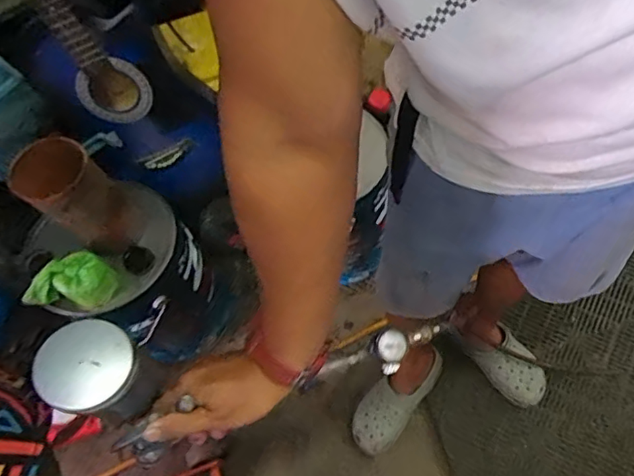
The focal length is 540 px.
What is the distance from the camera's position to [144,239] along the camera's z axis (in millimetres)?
1142

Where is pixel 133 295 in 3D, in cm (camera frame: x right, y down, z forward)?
(-32.7, 11.1, 106.2)

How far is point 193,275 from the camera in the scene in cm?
120.0

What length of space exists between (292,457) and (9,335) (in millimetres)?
713

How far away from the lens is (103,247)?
106.2 cm

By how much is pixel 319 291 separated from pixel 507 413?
38.12 inches

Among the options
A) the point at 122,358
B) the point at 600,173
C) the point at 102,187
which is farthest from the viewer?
the point at 102,187

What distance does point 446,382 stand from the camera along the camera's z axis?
1289 mm

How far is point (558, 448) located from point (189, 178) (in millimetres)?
1072

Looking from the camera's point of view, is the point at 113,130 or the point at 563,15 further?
the point at 113,130

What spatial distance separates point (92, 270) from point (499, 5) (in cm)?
89.5

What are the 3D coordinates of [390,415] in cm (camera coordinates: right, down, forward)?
(17.1, 40.5, 118.1)

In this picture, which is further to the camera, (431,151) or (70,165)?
(70,165)

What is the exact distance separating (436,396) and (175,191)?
0.78 metres

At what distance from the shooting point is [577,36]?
11.86 inches

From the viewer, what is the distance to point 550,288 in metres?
0.80

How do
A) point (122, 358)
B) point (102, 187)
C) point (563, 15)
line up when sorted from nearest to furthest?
1. point (563, 15)
2. point (122, 358)
3. point (102, 187)

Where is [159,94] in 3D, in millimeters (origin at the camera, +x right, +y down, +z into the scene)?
(-327, -304, 1269)

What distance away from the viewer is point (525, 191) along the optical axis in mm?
558

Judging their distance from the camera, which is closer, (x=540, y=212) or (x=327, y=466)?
(x=540, y=212)

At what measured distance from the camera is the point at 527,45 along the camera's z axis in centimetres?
30.6

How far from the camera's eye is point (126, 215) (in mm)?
1097

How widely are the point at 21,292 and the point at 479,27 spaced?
0.99m
